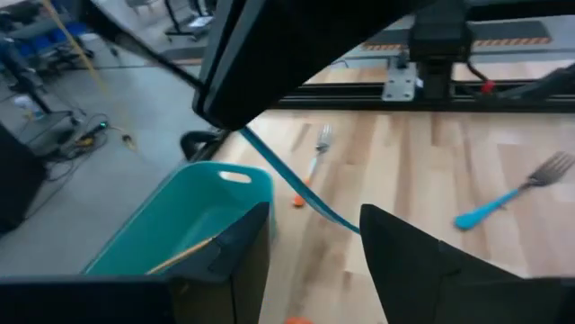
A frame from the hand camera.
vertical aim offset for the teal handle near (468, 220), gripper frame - down: 5 inches
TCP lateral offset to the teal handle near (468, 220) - right: 8 inches
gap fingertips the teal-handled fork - 16 inches
